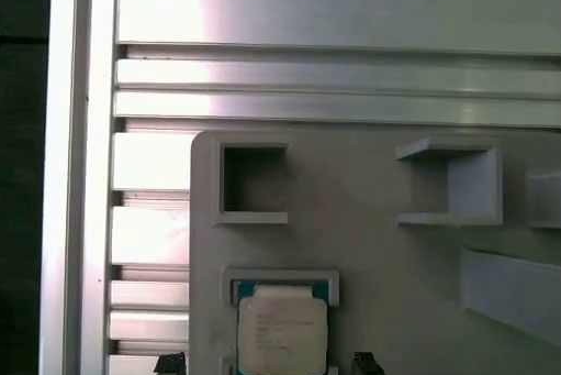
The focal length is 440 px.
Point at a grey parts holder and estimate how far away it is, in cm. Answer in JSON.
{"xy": [457, 171], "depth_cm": 21.8}
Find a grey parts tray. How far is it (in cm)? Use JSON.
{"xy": [339, 183], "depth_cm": 22.8}
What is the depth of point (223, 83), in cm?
23.7
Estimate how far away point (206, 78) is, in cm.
23.7
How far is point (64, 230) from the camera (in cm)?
23.4
